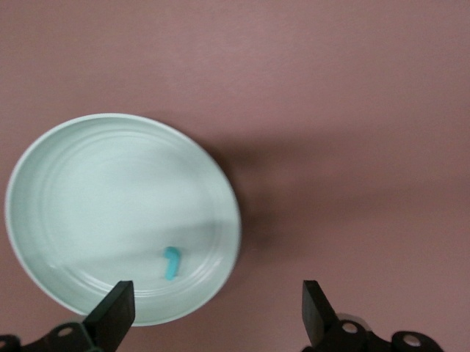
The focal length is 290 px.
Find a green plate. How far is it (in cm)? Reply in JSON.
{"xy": [88, 176], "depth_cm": 25.1}
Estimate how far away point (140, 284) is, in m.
0.278
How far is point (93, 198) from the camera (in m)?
0.257
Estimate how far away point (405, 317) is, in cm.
30.2
